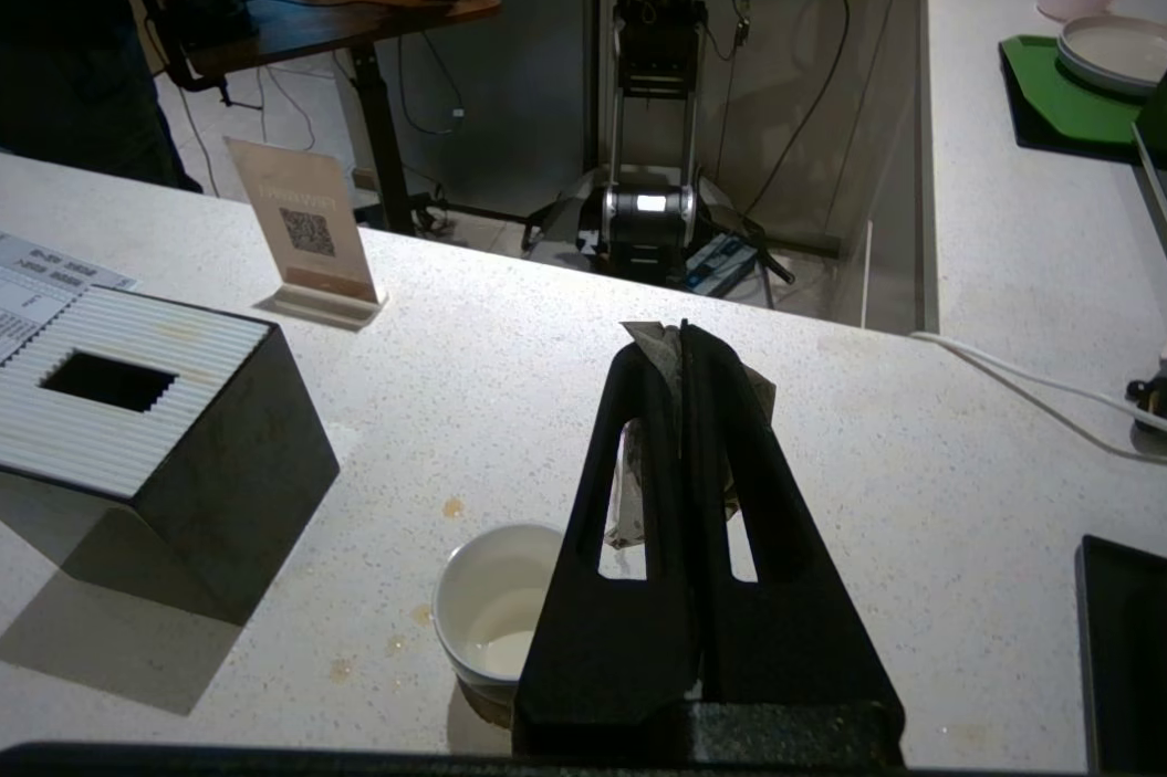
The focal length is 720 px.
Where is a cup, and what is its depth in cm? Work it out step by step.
Location: (492, 585)
Edges: (461, 689), (510, 525)
Apparent size = √((510 − 461)² + (689 − 525)²) = 171 px
Physical size ≈ 8.8 cm
Distance = focal length × physical size ÷ apparent size = 720 × 8.8 ÷ 171 = 37.1 cm
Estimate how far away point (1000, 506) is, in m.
0.517
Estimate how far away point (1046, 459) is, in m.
0.547
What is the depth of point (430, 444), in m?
0.560
